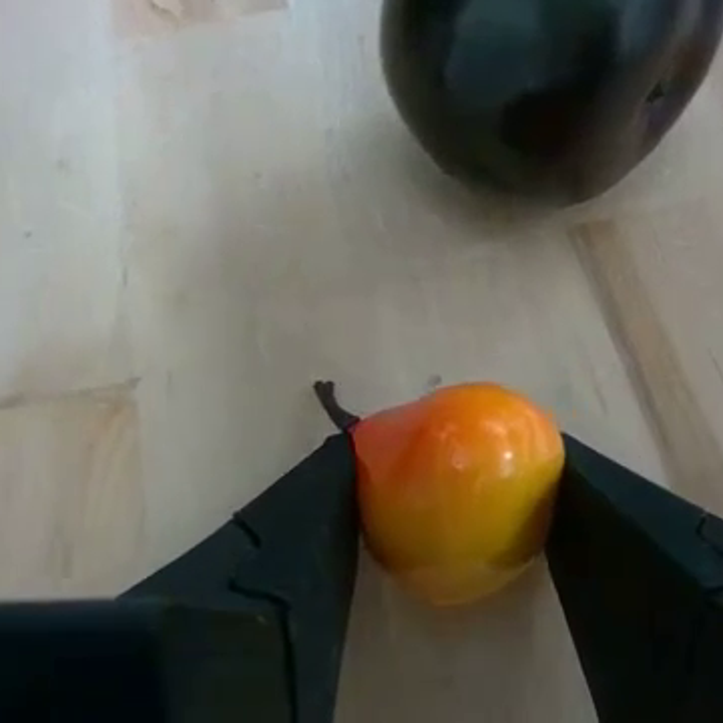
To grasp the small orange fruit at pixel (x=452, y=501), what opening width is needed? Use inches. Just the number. 1.1
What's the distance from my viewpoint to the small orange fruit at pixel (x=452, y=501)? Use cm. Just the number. 8.1
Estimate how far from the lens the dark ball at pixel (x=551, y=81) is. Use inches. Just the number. 3.8
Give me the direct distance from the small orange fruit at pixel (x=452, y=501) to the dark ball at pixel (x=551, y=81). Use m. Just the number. 0.063
